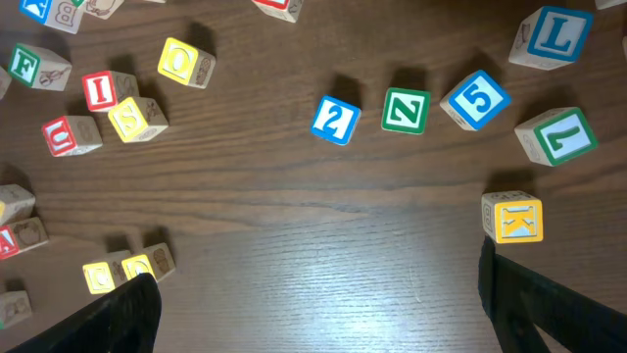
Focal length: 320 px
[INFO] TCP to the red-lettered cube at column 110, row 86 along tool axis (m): 0.202
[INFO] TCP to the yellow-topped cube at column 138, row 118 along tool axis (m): 0.191
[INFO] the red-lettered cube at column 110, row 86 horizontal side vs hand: left
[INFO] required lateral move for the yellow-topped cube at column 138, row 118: left
